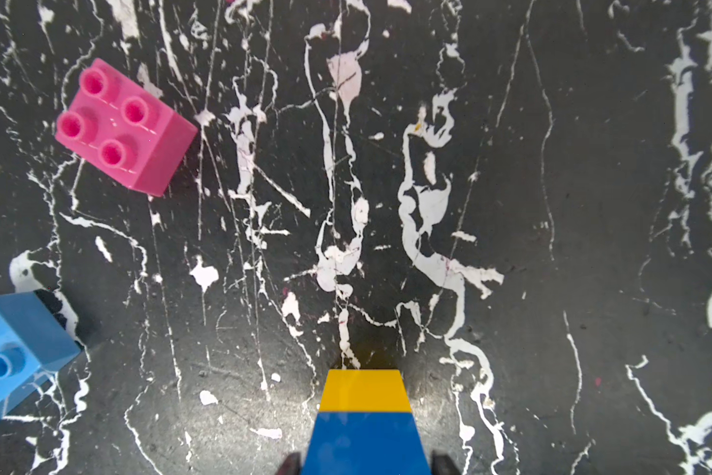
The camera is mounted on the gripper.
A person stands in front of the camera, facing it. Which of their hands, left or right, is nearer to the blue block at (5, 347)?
right
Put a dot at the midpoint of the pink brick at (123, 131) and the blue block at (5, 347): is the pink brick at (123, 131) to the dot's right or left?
right
